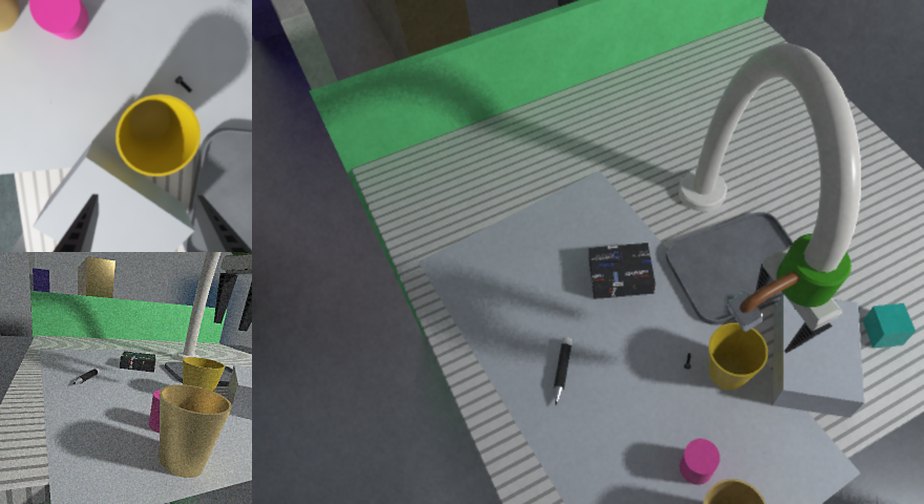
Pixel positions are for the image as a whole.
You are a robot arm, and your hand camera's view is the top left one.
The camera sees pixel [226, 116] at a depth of 12.8 inches.
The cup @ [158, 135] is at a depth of 12.8 inches.
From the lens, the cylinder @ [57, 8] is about 9.3 inches away.
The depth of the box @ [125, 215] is 11.3 inches.
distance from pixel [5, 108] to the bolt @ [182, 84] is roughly 9.4 inches
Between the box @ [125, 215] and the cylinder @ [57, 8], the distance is 9.6 inches.
